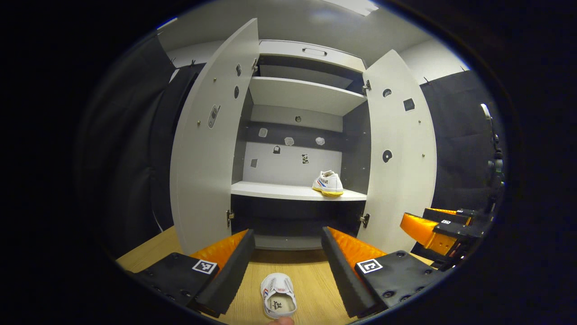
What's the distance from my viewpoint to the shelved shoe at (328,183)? About 43 cm
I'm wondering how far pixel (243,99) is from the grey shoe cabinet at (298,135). About 37 cm
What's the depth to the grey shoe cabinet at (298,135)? About 71 cm
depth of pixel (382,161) About 39 cm
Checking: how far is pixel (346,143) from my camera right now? About 68 cm
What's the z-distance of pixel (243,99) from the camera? About 41 cm
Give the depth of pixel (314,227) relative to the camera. About 61 cm
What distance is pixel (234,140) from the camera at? About 39 cm
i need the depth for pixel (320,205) About 73 cm
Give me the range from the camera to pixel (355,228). About 48 cm
